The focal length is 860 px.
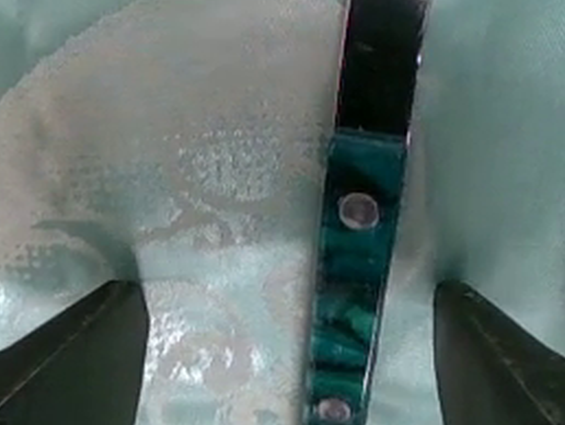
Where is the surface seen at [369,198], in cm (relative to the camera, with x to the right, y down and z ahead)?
(1.4, -0.2, 13.5)

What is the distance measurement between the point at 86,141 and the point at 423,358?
70 mm

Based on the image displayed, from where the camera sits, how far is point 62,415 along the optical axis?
4.15 inches

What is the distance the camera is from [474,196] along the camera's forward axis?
134 mm

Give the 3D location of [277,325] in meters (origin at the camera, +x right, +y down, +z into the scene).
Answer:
(-0.001, 0.020, 0.157)

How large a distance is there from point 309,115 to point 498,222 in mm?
35

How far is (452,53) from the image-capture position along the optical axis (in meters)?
0.121

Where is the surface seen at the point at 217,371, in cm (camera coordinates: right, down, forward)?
(-1.2, 3.1, 16.6)

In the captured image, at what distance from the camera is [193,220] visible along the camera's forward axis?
0.484 ft

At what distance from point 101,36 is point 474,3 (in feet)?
0.184

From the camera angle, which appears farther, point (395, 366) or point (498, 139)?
point (395, 366)

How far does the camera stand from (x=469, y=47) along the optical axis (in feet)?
0.395

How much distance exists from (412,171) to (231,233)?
3.4cm

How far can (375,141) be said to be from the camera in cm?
13.0

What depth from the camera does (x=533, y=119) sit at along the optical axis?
0.124 meters

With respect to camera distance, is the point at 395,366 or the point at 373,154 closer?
the point at 373,154

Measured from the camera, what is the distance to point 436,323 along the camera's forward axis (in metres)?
0.145

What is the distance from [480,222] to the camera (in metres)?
0.136

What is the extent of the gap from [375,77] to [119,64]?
4.0 cm
